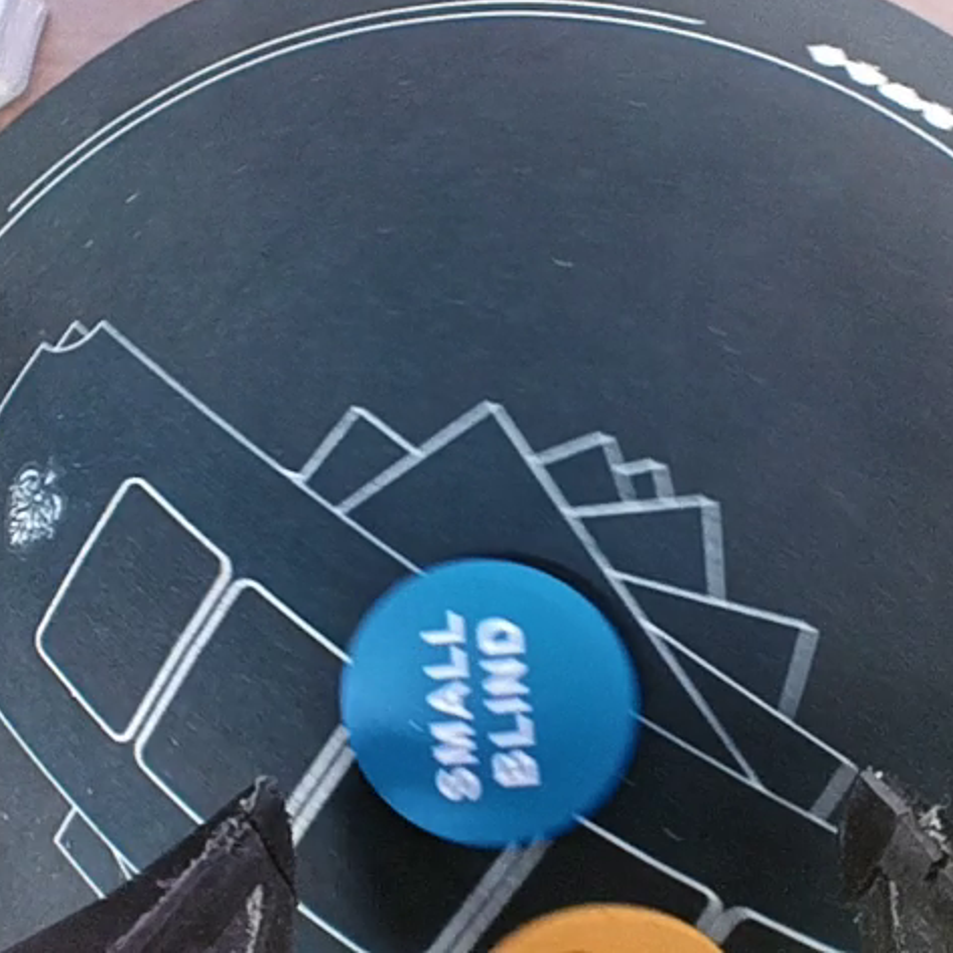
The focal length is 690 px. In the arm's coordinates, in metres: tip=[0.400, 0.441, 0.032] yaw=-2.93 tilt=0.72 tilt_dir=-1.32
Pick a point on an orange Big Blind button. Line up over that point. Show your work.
Orange Big Blind button: pixel (603, 927)
Going straight down, the gripper lands at: (575, 818)
Gap right in the picture ≈ 0.005 m
Gap up in the picture ≈ -0.021 m
Picture right, in the arm's axes = (cos(yaw), sin(yaw)) = (cos(-2.93), sin(-2.93)) = (-0.978, -0.210)
Picture up, in the arm's axes = (-sin(yaw), cos(yaw)) = (0.210, -0.978)
Move = gap right × picture right + gap up × picture up = 0.005 × (-0.978, -0.210) + (-0.021) × (0.210, -0.978) = (-0.009, 0.019) m
New position = tip + move = (0.400, 0.441) + (-0.009, 0.019) = (0.391, 0.460) m
Length of the move = √((-0.009)² + 0.019²) = 0.021 m
Lined up before the move (within 0.02 m)? 0.021 ≥ 0.02, so no
